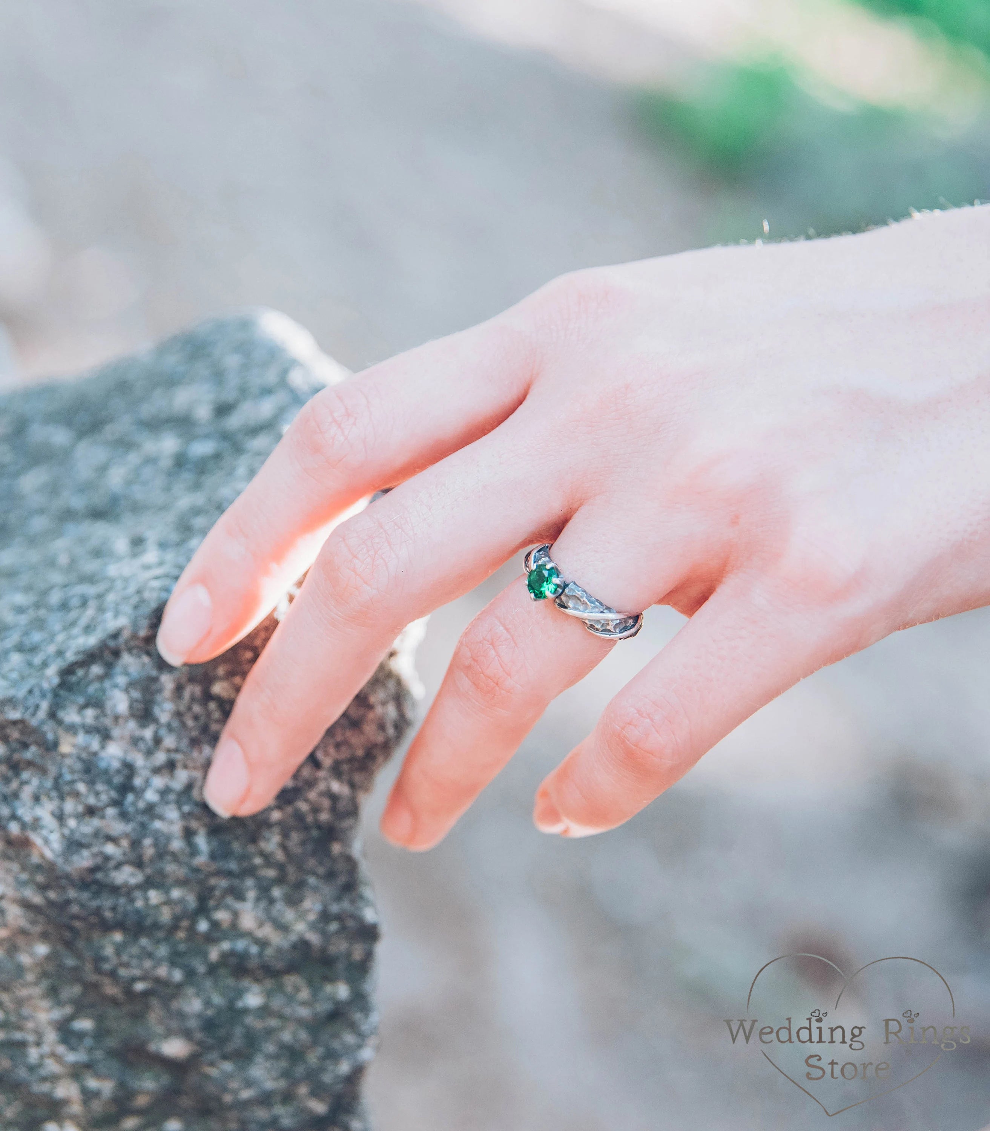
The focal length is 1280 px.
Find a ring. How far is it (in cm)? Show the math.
Position in the image: (576, 598)
Edges: (525, 563), (633, 636)
Size in pixels = sqrt((633 - 525)^2 + (636 - 563)^2) = 130 px
True size: about 1.9 cm
Distance = focal length * true size / size in pixels = 1280 * 1.9 / 130 = 18.7 cm
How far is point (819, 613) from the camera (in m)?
0.184
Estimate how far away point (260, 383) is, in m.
0.234
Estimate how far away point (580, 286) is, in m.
0.206
